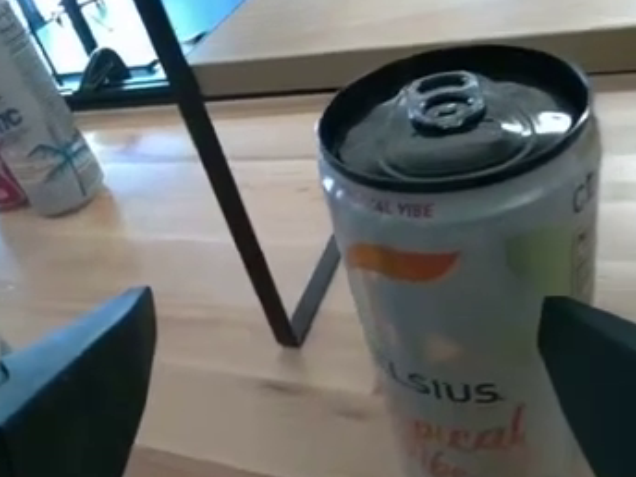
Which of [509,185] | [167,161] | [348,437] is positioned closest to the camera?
[509,185]

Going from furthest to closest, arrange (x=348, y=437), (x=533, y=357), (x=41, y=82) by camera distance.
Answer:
(x=41, y=82) > (x=348, y=437) > (x=533, y=357)

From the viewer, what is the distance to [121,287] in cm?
36.0

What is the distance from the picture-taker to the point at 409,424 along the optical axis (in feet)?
0.511

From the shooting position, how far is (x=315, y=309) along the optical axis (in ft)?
1.001

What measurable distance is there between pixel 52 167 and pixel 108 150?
3.76 inches

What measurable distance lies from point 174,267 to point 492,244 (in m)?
0.278

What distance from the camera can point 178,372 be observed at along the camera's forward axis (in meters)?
0.297

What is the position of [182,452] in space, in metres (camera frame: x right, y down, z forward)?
(-0.059, 0.092, 0.261)

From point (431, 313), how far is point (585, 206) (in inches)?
1.42

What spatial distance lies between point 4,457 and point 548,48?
0.151 metres

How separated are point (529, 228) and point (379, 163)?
0.030m

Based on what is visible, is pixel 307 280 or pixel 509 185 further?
pixel 307 280

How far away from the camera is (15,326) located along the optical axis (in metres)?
0.355

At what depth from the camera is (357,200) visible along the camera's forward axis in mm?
117

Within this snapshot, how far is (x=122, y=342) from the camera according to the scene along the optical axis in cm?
9.0

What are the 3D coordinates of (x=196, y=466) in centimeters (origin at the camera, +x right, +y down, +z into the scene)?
(-5.1, 9.6, 25.4)

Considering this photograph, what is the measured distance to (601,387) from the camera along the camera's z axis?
0.091 m

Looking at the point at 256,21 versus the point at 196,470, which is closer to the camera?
the point at 256,21

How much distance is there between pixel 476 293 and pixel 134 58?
58.5 cm

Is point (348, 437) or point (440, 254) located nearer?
point (440, 254)

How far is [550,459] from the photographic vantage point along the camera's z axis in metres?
0.157

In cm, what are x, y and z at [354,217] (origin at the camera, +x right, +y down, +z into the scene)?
(0.7, -0.4, 11.9)
